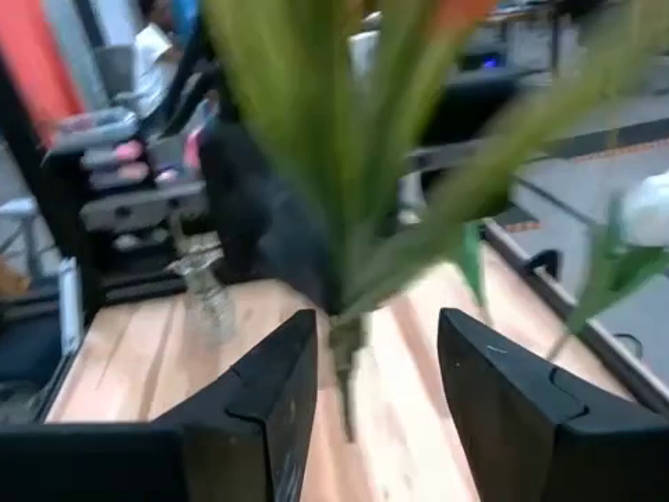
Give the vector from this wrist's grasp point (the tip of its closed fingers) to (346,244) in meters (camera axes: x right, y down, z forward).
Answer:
(-0.007, -0.020, 0.011)

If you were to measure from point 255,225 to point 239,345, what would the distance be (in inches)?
21.61

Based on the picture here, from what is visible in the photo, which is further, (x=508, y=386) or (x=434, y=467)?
(x=434, y=467)

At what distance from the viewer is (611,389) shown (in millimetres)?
534

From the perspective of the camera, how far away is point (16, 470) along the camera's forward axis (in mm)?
35

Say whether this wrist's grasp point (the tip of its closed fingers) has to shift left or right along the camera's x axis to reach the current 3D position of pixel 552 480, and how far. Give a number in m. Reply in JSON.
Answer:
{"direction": "right", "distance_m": 0.018}

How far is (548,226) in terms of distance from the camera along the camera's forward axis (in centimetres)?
275.8

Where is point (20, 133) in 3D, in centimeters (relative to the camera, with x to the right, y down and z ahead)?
(-45.6, -17.1, 64.6)

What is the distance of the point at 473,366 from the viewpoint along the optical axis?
0.08 meters

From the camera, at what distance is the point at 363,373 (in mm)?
607

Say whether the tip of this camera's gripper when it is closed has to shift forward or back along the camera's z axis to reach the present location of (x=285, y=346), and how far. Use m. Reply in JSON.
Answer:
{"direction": "back", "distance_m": 0.028}

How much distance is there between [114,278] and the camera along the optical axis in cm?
85.9

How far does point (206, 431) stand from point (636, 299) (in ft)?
8.13

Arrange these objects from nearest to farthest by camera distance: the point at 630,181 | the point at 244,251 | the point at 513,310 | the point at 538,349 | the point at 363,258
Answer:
the point at 363,258 < the point at 244,251 < the point at 538,349 < the point at 513,310 < the point at 630,181

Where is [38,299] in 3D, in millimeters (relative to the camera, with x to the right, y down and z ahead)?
(-551, 89, 829)

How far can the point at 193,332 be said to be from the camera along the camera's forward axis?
0.72 metres

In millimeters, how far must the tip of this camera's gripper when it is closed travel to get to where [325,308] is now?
22

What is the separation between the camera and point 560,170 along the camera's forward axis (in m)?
3.49

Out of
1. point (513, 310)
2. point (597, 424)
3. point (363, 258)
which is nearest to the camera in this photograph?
point (597, 424)

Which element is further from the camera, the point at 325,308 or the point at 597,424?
the point at 325,308

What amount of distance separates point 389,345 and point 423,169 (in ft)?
1.61

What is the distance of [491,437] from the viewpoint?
0.07 m

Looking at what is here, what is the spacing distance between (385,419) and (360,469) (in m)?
0.07

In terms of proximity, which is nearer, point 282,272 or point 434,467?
point 282,272

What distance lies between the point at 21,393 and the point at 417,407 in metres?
1.13

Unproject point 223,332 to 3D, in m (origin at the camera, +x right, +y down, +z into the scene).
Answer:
(-0.168, 0.124, 0.681)

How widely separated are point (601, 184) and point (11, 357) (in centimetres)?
349.0
